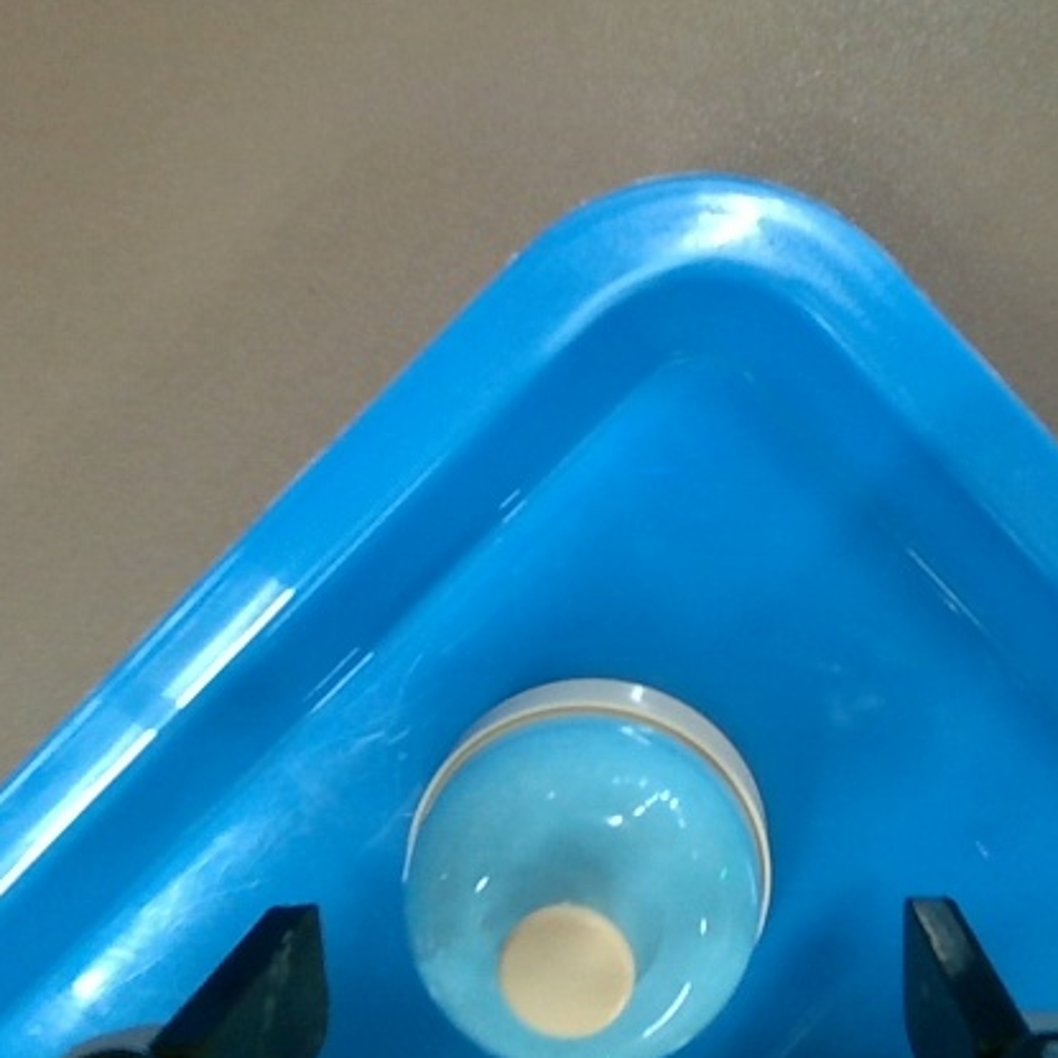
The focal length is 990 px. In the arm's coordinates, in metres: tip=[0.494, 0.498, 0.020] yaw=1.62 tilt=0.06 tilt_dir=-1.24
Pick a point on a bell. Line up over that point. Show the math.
Bell: pixel (590, 875)
Spot straight below the gripper: (613, 918)
Gap right in the picture ≈ -0.001 m
Gap up in the picture ≈ 0.013 m
Picture right, in the arm's axes = (cos(yaw), sin(yaw)) = (cos(1.62), sin(1.62)) = (-0.049, 0.999)
Picture up, in the arm's axes = (-sin(yaw), cos(yaw)) = (-0.999, -0.049)
Move = gap right * picture right + gap up * picture up = -0.001 * (-0.049, 0.999) + 0.013 * (-0.999, -0.049) = (-0.013, -0.002) m
Target = tip + move = (0.494, 0.498) + (-0.013, -0.002) = (0.481, 0.496) m
Length of the move = sqrt((-0.013)^2 + (-0.002)^2) = 0.013 m
Lined up already (within 0.02 m)? 0.013 < 0.02, so yes
